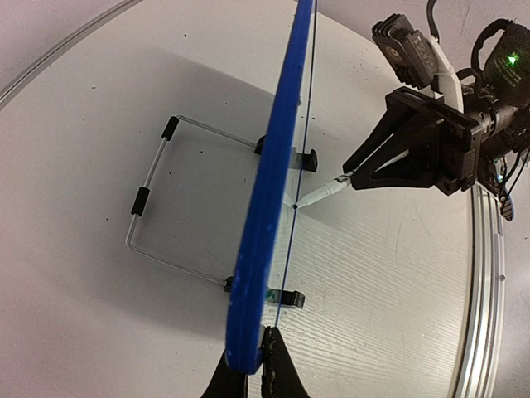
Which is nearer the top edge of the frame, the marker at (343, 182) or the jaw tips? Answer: the marker at (343, 182)
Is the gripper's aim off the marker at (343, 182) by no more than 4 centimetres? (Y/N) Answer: N
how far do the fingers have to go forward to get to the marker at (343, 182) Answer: 13.7 centimetres
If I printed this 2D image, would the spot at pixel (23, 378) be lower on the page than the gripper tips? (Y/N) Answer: Y
